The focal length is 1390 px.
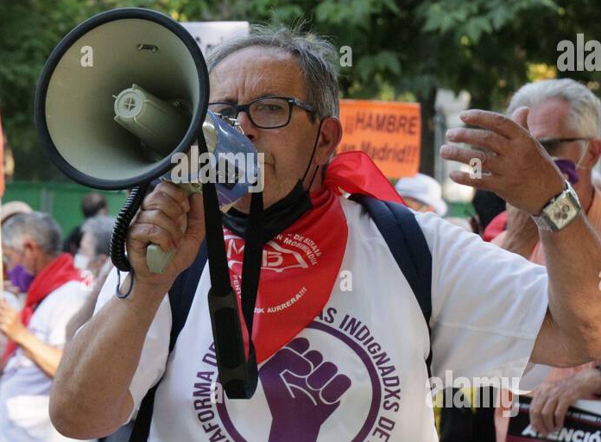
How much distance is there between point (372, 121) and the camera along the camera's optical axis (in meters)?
9.71

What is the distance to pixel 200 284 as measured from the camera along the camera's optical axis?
8.57ft

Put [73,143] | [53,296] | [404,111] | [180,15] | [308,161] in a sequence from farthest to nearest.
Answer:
[180,15], [404,111], [53,296], [308,161], [73,143]

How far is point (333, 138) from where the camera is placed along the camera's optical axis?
279cm

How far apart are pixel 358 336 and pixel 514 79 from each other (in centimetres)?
1374

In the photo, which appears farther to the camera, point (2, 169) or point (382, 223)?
point (2, 169)

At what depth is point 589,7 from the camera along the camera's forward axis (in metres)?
15.4

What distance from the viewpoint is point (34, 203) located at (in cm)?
1512

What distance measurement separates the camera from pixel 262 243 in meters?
2.61

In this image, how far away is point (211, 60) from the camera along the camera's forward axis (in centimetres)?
275

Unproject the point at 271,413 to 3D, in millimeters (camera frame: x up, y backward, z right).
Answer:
(-351, -2539, -53)

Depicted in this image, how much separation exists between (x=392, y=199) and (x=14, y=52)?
1758 centimetres

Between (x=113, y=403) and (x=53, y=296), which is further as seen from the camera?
(x=53, y=296)

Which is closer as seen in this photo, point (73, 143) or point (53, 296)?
point (73, 143)

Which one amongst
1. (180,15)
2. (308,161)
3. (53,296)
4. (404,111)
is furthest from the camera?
(180,15)

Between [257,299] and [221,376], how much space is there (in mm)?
242

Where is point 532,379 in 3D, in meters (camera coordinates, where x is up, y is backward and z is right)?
(-0.36, -3.18, 0.52)

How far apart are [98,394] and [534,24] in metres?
13.1

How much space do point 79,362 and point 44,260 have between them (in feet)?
15.4

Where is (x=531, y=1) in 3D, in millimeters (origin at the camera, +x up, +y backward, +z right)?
(2212, -14107, 2319)

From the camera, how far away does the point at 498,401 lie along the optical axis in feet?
14.7

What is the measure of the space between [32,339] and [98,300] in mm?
4031

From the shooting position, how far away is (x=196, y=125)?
83.9 inches
